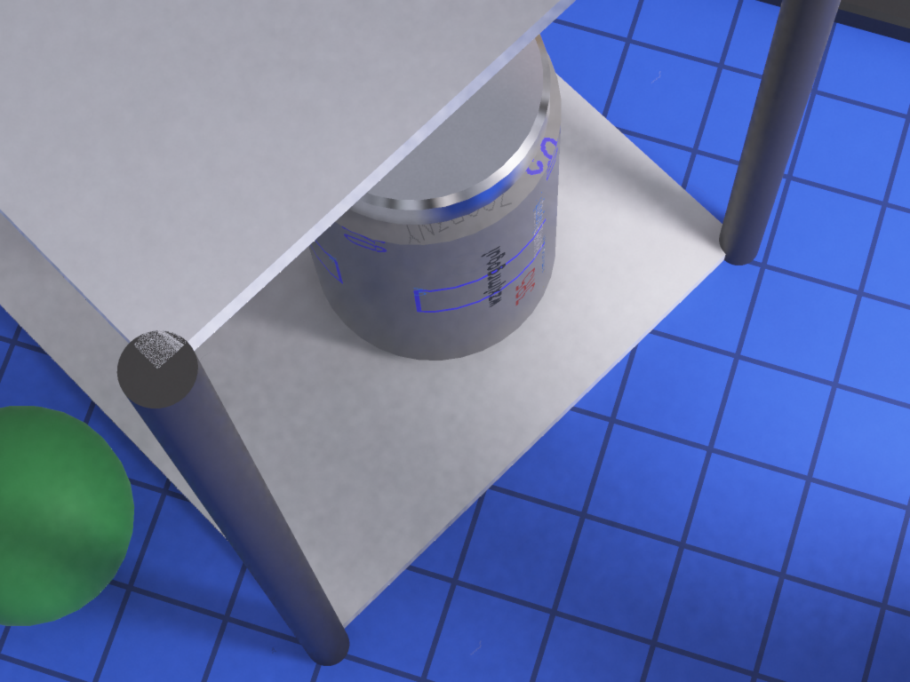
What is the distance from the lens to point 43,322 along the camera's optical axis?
2.171 feet

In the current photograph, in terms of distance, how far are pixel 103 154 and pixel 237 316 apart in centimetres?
30.9

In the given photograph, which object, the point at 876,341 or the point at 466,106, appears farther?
the point at 876,341

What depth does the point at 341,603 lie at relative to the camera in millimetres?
631

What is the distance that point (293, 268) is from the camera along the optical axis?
66.4cm

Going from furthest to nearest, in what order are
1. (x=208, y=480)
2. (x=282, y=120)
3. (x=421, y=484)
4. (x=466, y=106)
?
(x=421, y=484) > (x=466, y=106) > (x=208, y=480) > (x=282, y=120)

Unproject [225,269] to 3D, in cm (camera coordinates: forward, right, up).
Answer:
(34.5, -3.9, 1.2)

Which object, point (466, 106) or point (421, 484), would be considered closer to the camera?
point (466, 106)

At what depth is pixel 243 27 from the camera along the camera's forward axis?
358mm

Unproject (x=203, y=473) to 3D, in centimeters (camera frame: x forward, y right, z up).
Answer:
(38.3, -4.8, -2.5)

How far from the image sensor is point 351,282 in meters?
0.59

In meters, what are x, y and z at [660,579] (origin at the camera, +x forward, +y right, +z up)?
(0.636, 0.065, -0.075)

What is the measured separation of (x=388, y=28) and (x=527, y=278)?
0.26 metres

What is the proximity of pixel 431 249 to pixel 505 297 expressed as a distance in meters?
0.07

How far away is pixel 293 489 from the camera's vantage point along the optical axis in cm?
64.2

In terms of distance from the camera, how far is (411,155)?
529mm

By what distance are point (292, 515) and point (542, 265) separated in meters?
0.11

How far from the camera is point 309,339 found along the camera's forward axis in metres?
0.66

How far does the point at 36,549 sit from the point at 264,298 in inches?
4.80

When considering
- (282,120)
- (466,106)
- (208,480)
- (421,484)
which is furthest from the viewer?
(421,484)

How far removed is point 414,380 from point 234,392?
5.8 centimetres

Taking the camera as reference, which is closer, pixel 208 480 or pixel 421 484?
pixel 208 480

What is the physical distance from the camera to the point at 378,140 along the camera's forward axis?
13.81 inches
